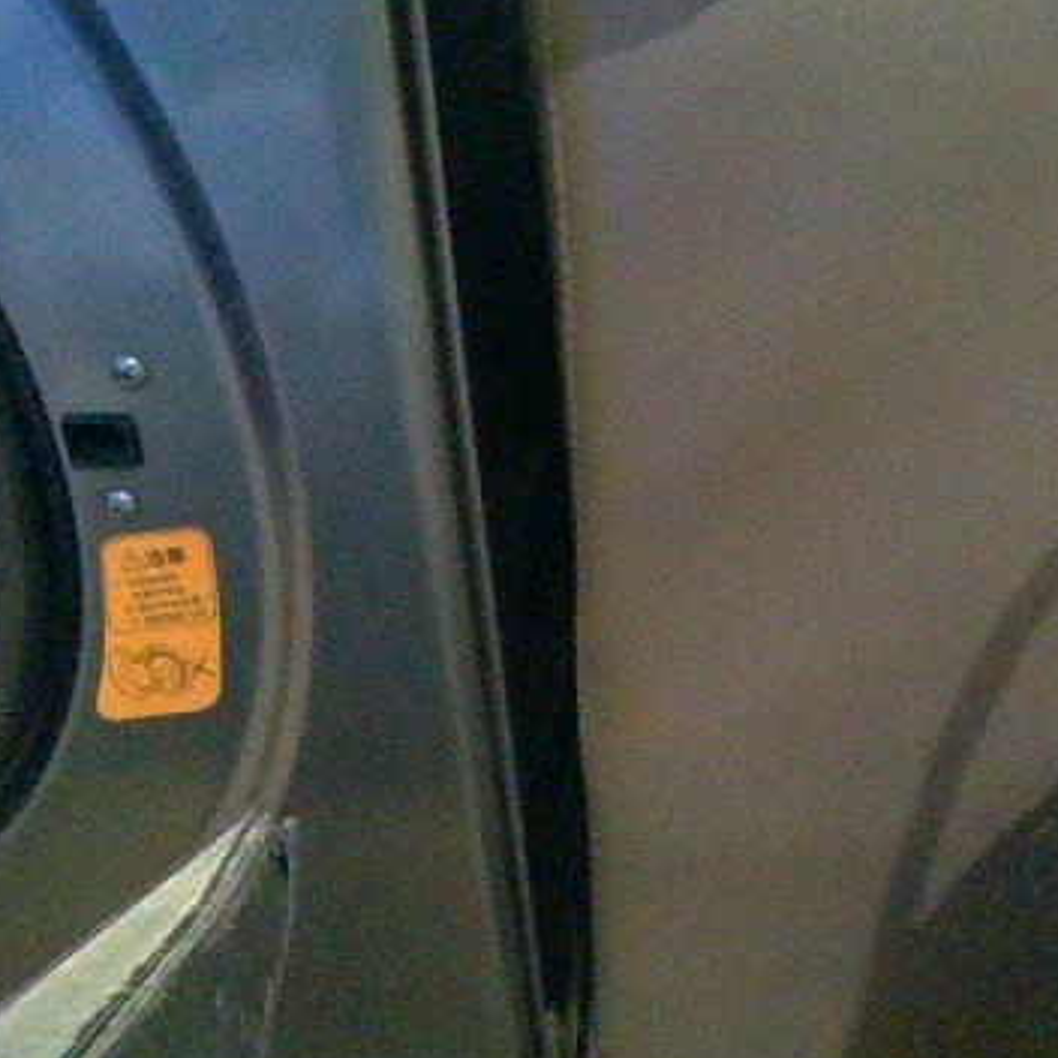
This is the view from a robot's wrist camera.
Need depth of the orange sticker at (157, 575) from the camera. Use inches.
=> 13 inches.
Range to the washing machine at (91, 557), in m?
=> I'd say 0.32 meters.
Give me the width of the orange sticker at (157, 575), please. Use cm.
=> That'd be about 3 centimeters.
